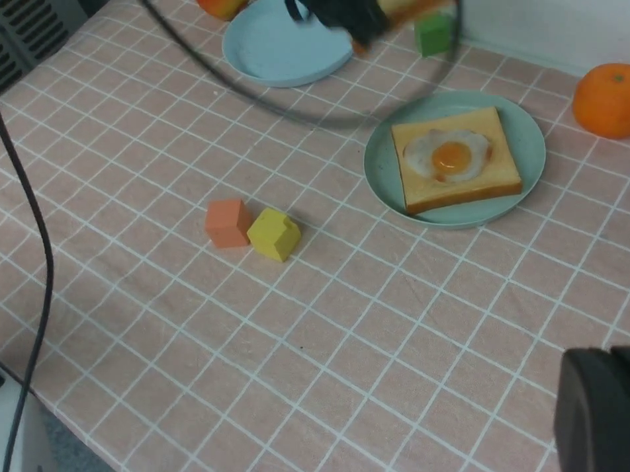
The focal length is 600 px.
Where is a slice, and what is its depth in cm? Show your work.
Position in the image: (431, 194)
Edge pixels: (400, 170), (509, 150)
Size in the image = √((509 − 400)² + (170 − 150)²) = 111 px
Physical size ≈ 11.1 cm
Distance from the camera = focal length × physical size ÷ size in the image = 600 × 11.1 ÷ 111 = 60.0 cm
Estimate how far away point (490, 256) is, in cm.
57.1
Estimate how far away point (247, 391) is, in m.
0.533
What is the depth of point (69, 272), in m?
0.639
